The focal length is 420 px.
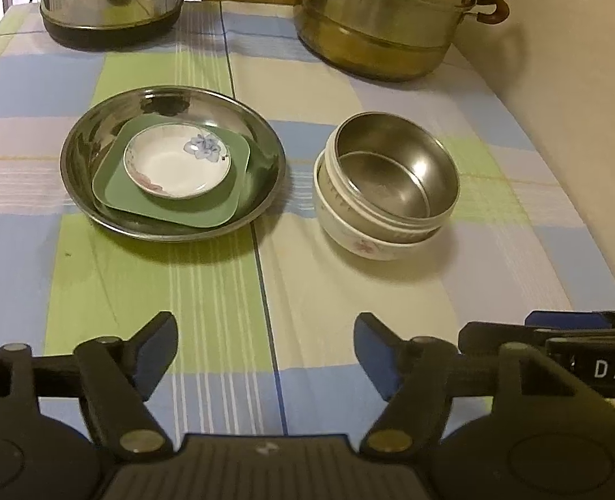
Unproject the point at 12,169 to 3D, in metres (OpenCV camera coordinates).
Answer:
(-0.299, -0.079, 0.349)

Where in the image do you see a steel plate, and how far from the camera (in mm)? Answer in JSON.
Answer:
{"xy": [91, 148], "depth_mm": 366}

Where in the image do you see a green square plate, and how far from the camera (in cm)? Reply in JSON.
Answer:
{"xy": [119, 193], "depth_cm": 36.5}

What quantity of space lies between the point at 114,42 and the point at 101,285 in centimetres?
37.8

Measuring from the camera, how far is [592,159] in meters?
0.50

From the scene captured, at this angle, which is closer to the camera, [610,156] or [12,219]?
[12,219]

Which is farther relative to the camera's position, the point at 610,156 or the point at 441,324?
the point at 610,156

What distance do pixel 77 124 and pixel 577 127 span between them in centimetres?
65.6

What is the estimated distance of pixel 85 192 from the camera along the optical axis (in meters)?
0.34

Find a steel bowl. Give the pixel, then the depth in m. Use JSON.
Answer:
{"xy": [396, 170], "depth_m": 0.385}

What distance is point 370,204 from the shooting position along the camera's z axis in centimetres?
30.8

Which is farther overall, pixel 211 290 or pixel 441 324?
pixel 441 324

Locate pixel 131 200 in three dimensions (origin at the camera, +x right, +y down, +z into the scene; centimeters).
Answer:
(-16.1, -4.4, 36.4)

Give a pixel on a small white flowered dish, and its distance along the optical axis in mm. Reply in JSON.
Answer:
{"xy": [176, 165], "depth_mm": 401}

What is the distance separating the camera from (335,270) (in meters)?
0.38

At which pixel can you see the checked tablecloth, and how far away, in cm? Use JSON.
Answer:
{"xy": [221, 289], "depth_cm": 34.2}

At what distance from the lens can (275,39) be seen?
600 mm

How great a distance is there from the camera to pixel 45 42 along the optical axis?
1.583 ft

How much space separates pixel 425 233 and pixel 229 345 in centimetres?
17.5

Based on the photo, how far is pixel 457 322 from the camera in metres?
0.37

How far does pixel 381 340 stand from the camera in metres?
0.12

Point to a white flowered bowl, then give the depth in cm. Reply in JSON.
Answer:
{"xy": [362, 244], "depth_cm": 33.6}
